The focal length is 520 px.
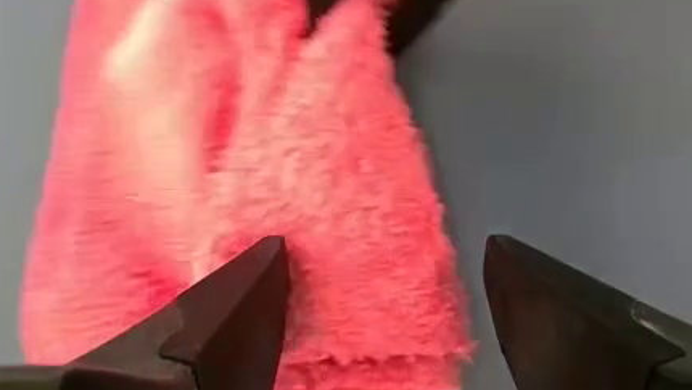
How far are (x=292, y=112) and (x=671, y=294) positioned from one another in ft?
0.357

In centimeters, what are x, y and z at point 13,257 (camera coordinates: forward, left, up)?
(15.4, 10.0, -1.9)

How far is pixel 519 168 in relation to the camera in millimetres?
153

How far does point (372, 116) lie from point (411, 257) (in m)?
0.034

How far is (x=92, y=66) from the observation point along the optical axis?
0.154 meters

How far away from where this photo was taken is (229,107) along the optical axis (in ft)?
0.446

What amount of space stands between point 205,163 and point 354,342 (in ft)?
0.194

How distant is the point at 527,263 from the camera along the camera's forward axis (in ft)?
0.299

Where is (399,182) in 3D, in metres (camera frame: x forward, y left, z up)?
(0.123, -0.013, 0.003)

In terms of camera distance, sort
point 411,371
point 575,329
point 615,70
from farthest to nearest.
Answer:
1. point 615,70
2. point 411,371
3. point 575,329

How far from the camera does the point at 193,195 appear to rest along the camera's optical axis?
13.6 centimetres

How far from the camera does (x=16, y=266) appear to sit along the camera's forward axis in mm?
153

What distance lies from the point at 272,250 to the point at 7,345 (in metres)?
0.098

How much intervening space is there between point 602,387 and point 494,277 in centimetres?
3.4

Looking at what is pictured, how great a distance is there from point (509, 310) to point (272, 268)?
1.68 inches

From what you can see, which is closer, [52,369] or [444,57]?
[52,369]

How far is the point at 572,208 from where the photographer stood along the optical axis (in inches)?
5.82

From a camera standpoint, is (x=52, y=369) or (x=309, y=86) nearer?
(x=52, y=369)

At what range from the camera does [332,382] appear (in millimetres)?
121

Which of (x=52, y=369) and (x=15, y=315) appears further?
(x=15, y=315)

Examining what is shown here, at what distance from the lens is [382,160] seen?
12.3 cm

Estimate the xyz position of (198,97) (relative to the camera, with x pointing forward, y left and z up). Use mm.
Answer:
(140, 40, 26)

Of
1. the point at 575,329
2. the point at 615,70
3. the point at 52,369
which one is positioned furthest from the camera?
the point at 615,70
